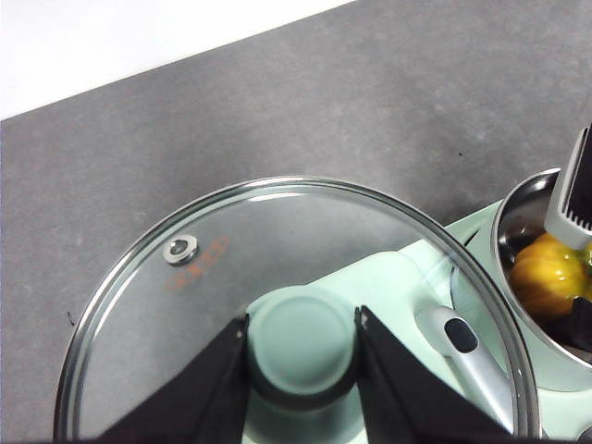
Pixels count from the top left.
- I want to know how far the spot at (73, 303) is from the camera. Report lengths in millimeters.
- 412 mm
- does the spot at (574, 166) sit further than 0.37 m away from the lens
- No
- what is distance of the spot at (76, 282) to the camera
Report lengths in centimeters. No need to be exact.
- 42 cm
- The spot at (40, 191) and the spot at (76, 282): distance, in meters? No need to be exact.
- 0.12 m
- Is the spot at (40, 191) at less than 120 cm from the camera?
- Yes
